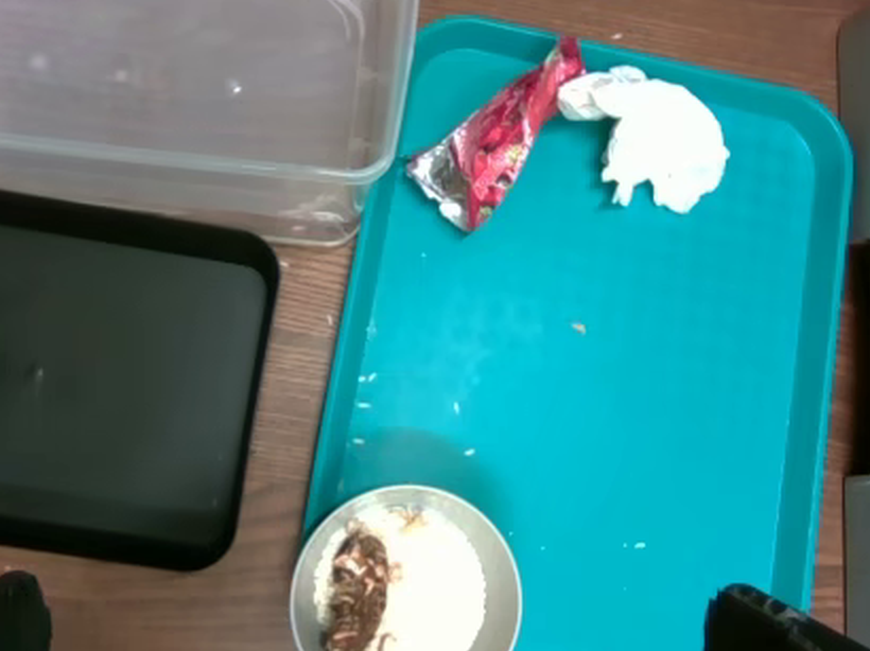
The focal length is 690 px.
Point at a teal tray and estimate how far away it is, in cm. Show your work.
Location: (612, 410)
Endpoints: (337, 340), (828, 430)
Apparent size = √((828 - 337)² + (430 - 340)²) = 499 px
True size ≈ 30.7 cm
Distance from the camera = focal length · true size / apparent size = 690 · 30.7 / 499 = 42.5 cm
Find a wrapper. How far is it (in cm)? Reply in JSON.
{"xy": [495, 138], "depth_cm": 41.3}
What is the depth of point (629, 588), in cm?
41.0
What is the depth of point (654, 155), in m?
0.41
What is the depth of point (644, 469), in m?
0.42
